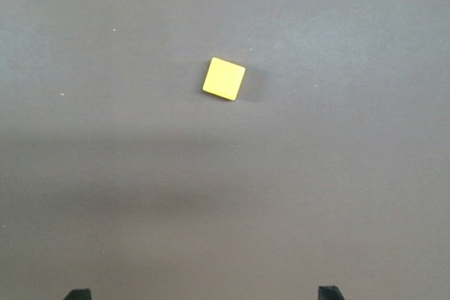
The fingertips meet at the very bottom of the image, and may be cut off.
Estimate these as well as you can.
<question>Please report the left/right offset of the yellow block at (223, 82) from the gripper.</question>
<answer>0.3 cm to the right.</answer>
<question>In the image seen by the wrist camera, must the arm shift upward or downward to aim at the yellow block at (223, 82)?
a: up b: down</question>
<answer>a: up</answer>
<question>Approach-axis distance from fingertips to the yellow block at (223, 82), please.
a: 20.8 cm b: 5.0 cm c: 10.2 cm d: 42.7 cm</question>
<answer>d: 42.7 cm</answer>
